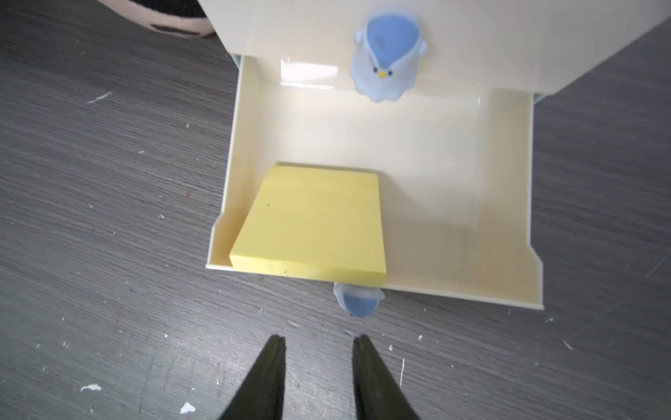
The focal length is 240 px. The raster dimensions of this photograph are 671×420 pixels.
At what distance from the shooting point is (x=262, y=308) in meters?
0.170

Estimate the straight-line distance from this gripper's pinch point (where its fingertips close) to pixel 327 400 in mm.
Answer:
95

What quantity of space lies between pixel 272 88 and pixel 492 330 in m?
0.223

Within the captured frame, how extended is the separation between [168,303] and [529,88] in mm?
257

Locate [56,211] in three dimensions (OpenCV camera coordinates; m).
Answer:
(-0.220, 0.000, 0.193)

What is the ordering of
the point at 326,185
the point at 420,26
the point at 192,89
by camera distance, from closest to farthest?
the point at 420,26 < the point at 326,185 < the point at 192,89

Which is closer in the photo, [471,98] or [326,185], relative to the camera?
[326,185]

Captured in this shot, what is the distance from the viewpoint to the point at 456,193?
16.7 centimetres

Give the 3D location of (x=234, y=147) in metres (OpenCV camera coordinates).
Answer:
(-0.054, -0.036, 0.141)

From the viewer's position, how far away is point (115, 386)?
173 millimetres

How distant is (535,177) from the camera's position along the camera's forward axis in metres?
0.167

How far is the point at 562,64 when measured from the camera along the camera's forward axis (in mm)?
101

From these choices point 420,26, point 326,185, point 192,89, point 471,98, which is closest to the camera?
point 420,26

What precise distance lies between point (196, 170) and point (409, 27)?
0.556ft

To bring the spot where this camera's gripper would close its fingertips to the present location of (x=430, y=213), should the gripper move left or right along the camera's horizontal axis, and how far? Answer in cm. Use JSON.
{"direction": "right", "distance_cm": 7.5}

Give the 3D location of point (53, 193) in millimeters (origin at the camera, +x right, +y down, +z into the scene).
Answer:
(-226, -15, 195)

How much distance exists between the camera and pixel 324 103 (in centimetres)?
18.0

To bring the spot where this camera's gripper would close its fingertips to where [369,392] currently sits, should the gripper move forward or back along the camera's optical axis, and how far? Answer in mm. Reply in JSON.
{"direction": "back", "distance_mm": 33}

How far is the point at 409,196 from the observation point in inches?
6.69

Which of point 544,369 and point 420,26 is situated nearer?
point 420,26

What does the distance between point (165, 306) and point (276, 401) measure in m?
0.139

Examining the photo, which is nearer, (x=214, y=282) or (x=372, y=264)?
(x=372, y=264)

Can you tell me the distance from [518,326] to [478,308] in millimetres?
27

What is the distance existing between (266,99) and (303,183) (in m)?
0.071

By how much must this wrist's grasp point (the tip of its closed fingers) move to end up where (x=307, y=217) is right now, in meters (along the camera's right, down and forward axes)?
(-0.010, -0.048, 0.034)

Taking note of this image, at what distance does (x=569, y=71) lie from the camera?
4.10 inches

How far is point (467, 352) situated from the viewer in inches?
6.20
